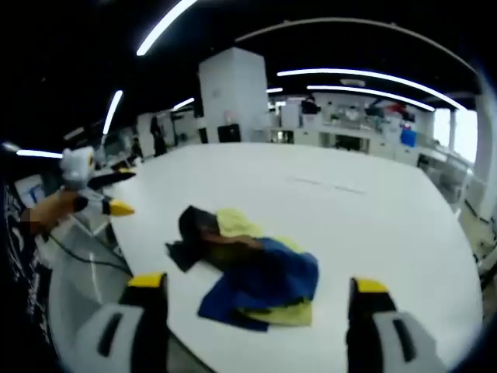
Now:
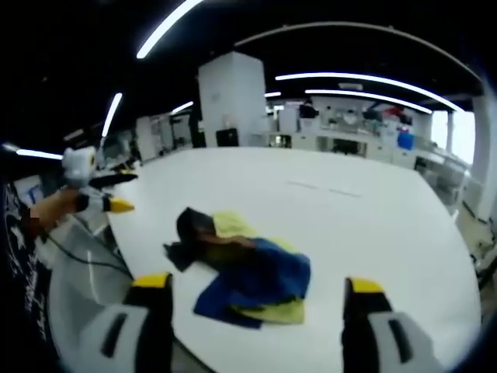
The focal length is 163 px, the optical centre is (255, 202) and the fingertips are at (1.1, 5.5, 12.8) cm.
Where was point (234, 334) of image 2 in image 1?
[240, 337]
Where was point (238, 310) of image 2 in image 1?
[244, 312]
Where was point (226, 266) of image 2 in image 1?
[231, 266]
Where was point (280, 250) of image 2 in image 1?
[287, 249]
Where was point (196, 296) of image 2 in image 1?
[200, 298]
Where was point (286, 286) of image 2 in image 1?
[294, 287]
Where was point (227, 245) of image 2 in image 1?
[232, 244]
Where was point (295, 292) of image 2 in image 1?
[303, 294]
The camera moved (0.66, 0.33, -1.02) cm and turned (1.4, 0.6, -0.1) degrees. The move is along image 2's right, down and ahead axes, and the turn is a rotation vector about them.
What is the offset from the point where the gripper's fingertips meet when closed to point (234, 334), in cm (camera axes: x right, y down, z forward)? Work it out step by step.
Match in image 1: (240, 337)
Lens distortion: too large to triangulate
Estimated depth ≈ 16.8 cm
Right of the camera ≈ -2.8 cm
Down from the camera ≈ 18.1 cm
Offset = (right, down, depth) - fingertips = (-2.8, 18.1, 16.8) - (1.1, 5.5, 12.8) = (-3.9, 12.6, 4.0) cm
Between the fingers? no
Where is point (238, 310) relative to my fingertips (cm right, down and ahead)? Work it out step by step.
Match in image 1: (244, 312)
Lens distortion: too large to triangulate
Estimated depth ≈ 18.9 cm
Right of the camera ≈ -2.4 cm
Down from the camera ≈ 15.0 cm
Offset = (right, down, depth) - fingertips = (-2.4, 15.0, 18.9) - (1.1, 5.5, 12.8) = (-3.5, 9.5, 6.1) cm
Between the fingers? no
